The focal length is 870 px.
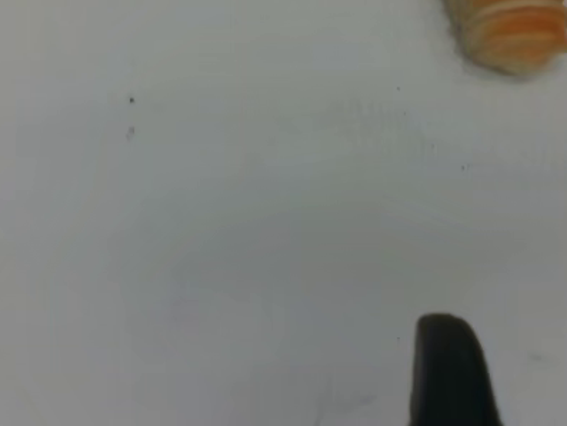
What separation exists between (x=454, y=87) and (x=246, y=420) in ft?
0.72

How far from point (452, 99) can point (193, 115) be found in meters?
0.15

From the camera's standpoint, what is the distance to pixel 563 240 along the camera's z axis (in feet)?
1.50

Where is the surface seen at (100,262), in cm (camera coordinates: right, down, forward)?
(-9.6, 2.6, 46.2)

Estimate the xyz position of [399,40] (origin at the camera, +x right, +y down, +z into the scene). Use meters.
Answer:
(0.069, -0.102, 0.514)

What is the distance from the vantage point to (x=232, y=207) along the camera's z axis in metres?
0.47

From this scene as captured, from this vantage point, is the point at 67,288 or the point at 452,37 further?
the point at 452,37

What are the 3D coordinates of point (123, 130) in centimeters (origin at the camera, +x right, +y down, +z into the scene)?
(-9.1, -4.7, 49.6)

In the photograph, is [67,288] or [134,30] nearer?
[67,288]

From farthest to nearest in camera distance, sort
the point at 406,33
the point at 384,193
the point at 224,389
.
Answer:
the point at 406,33, the point at 384,193, the point at 224,389

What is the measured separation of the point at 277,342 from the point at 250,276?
0.04 meters

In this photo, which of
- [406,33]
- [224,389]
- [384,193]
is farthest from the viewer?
[406,33]

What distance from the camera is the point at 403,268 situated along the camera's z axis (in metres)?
0.45

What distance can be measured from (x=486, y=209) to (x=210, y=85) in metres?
0.17

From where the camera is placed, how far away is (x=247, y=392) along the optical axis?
0.43 metres

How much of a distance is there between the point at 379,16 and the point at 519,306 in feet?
0.64

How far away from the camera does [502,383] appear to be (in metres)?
0.43

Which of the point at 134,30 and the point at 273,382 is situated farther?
the point at 134,30

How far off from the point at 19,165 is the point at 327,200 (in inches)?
6.77

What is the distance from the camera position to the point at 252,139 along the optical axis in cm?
49.0

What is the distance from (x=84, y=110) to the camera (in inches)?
19.77

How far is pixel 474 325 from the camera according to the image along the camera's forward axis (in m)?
0.44

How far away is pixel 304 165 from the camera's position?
0.48m
